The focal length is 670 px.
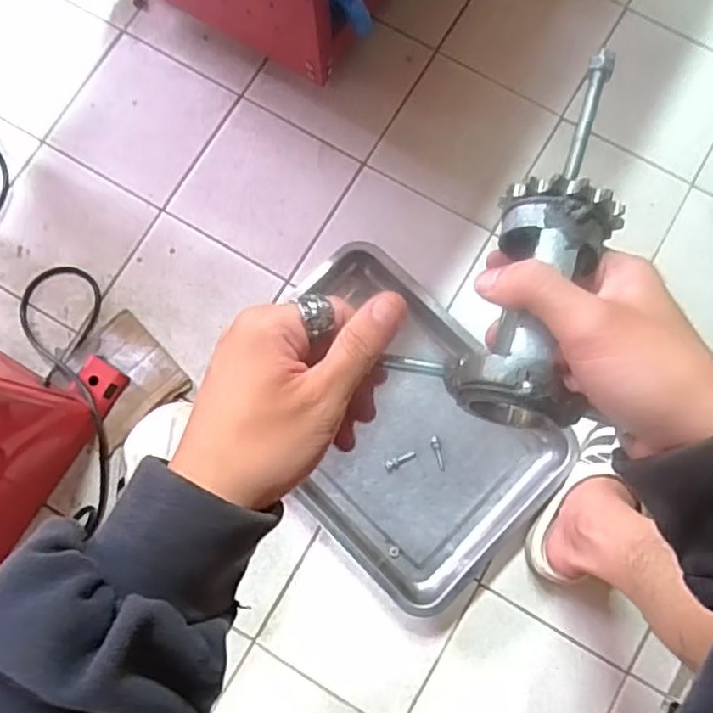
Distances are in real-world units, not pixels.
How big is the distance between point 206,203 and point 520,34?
0.536 m

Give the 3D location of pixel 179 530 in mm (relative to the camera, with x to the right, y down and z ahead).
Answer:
(-69, 67, 260)

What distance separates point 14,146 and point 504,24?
2.462 feet

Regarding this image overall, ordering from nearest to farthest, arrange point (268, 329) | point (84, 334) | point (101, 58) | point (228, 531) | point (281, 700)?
point (228, 531) < point (268, 329) < point (281, 700) < point (84, 334) < point (101, 58)

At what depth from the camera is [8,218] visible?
960 mm

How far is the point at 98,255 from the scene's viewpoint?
36.66 inches

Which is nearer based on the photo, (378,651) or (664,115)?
(378,651)

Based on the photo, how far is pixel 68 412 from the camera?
0.833 m

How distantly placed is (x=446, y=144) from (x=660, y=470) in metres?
0.784

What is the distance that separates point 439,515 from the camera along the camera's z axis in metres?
0.842

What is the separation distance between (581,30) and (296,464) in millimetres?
985

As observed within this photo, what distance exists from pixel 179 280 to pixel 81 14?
478 millimetres

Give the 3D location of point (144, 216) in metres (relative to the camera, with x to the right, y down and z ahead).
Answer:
(-0.298, -0.197, 0.942)

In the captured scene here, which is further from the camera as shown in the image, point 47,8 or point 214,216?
point 47,8

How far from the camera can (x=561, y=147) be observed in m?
0.959

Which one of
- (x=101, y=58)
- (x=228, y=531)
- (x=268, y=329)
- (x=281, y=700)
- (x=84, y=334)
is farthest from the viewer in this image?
(x=101, y=58)

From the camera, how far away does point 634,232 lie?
0.948 metres

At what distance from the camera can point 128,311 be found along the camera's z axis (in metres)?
0.911

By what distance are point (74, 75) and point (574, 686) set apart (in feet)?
3.589

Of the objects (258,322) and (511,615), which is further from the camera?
(511,615)

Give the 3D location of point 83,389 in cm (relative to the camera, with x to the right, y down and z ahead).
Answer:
(-34.7, 4.2, 85.1)

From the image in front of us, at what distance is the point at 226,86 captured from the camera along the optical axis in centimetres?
99.5

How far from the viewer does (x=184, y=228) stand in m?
0.940
